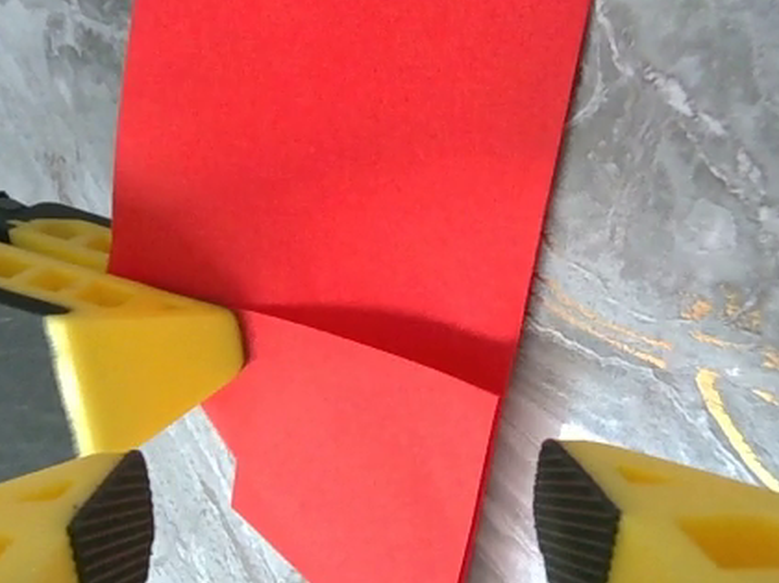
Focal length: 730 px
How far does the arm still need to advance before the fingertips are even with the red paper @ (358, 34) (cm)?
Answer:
about 8.7 cm
